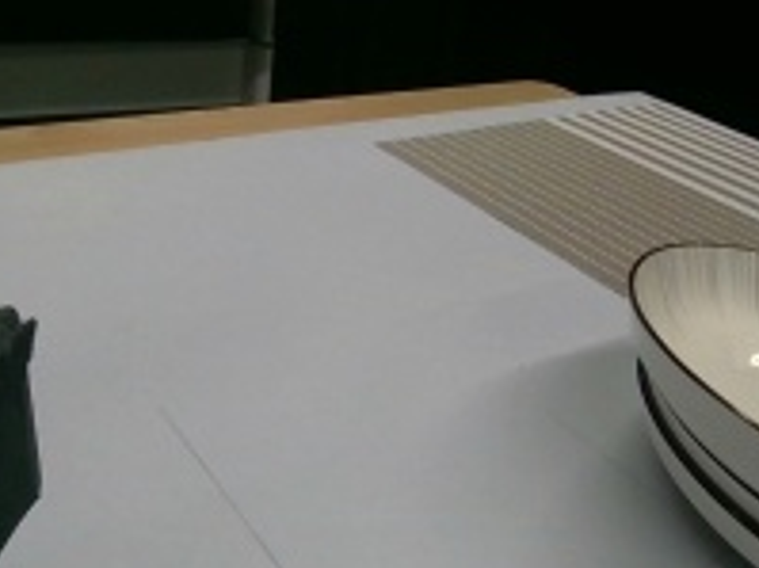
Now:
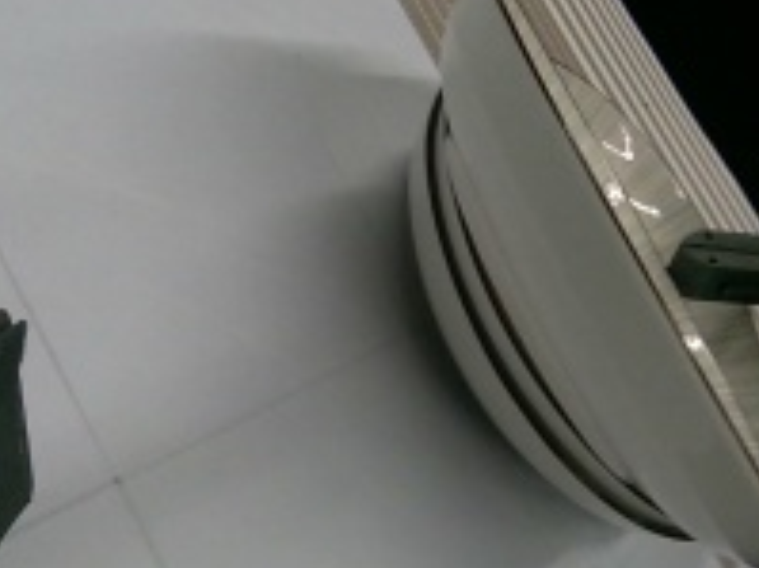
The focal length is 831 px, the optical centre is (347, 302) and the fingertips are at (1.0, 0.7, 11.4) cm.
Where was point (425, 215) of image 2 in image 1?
[662, 444]
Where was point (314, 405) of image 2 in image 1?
out of view
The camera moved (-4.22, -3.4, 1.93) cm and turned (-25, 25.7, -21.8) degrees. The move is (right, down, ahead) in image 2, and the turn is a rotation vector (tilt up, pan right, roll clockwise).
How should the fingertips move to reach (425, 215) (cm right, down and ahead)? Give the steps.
Same point in image 1: (662, 444)
Lens distortion: small
Without the rotation = (662, 444) rotated by (25, -25.7, 21.8) degrees = (277, 112)
Parallax in x = 277 − 425 = -148 px
Pixels from centre = 277 − 347 = -70 px
Depth = (focal length × move right − pixels from centre × move ahead) ÷ parallax = (831 × (-4.22) − (-70) × 1.93) ÷ (-148) = (-3506.82 − (-135.1)) ÷ (-148) = -3371.72 ÷ (-148) = 22.8 cm
Right of the camera = (x − centre x) × depth ÷ focal length = (425 − 347) × 22.8 ÷ 831 = 2.1 cm
Down from the camera = (y − centre y) × depth ÷ focal length = (215 − 302) × 22.8 ÷ 831 = -2.4 cm
From the fingertips = (right, down, depth) − fingertips = (2.1, -2.4, 22.8) − (1.0, 0.7, 11.4) = (1.1, -3.1, 11.4) cm
Would closing now pinch that exact spot? no
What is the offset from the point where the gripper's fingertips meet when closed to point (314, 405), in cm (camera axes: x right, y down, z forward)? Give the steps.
Same point in image 1: out of view, so can't triangulate
Depth by eye ≈ 21.2 cm
Right of the camera = (x − centre x) × depth ÷ focal length = (314 − 347) × 21.2 ÷ 831 = -0.8 cm
Down from the camera = (y − centre y) × depth ÷ focal length = (405 − 302) × 21.2 ÷ 831 = 2.6 cm
From the fingertips = (right, down, depth) − fingertips = (-0.8, 2.6, 21.2) − (1.0, 0.7, 11.4) = (-1.8, 1.9, 9.8) cm
Would closing now pinch that exact spot? no
